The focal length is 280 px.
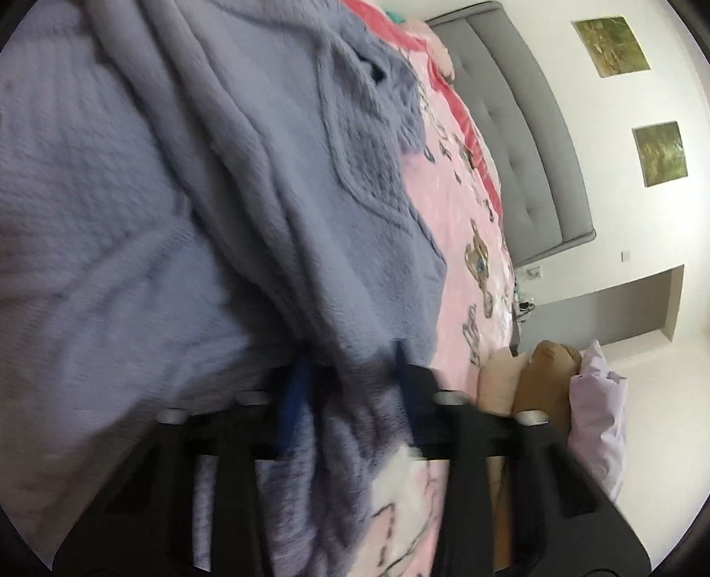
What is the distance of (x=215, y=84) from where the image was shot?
7.4 cm

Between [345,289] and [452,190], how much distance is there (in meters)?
0.517

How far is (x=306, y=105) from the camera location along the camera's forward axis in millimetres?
110

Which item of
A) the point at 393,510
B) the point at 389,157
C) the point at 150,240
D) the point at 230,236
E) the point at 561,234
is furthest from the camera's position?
the point at 561,234

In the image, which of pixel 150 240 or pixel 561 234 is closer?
pixel 150 240

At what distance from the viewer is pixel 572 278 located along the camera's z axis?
157.5 cm

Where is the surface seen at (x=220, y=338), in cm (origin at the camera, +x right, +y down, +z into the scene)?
(-5.2, 2.0, 9.9)

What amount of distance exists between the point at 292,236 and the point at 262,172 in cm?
2.5

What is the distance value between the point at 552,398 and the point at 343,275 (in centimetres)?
39.6

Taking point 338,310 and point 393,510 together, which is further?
point 393,510

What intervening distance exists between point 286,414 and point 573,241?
74.83 inches

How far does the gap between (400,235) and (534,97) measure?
164.3cm

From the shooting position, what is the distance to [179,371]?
0.082 meters

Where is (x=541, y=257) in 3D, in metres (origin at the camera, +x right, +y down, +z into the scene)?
(1.159, -0.180, 1.444)

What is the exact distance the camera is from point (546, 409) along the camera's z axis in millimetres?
309

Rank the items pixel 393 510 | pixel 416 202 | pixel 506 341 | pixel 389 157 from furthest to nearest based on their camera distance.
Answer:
pixel 506 341
pixel 416 202
pixel 393 510
pixel 389 157

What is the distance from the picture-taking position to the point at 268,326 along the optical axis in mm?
117

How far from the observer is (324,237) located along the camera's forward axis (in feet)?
0.327

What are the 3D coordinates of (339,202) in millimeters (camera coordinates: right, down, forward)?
(-7, -39, 123)

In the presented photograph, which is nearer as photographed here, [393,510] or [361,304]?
[361,304]

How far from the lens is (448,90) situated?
2.949ft

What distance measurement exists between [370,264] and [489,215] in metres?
0.893

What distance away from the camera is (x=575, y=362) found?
0.342 metres
